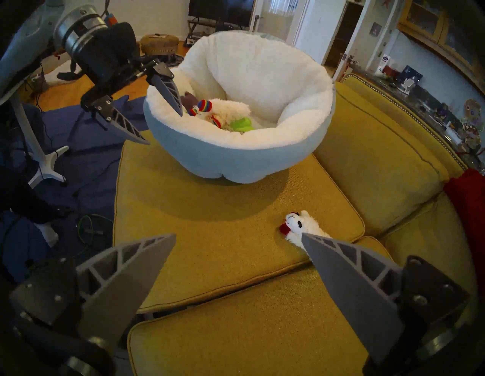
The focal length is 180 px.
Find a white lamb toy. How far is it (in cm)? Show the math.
Location: (297, 223)
Edge pixels: (291, 242), (315, 220)
Apparent size = √((315 − 291)² + (242 − 220)²) = 33 px
True size ≈ 7.8 cm
Distance = focal length × true size / apparent size = 180 × 7.8 / 33 = 42.5 cm
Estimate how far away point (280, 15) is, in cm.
251.4
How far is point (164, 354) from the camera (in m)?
0.271
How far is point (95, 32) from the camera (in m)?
0.188
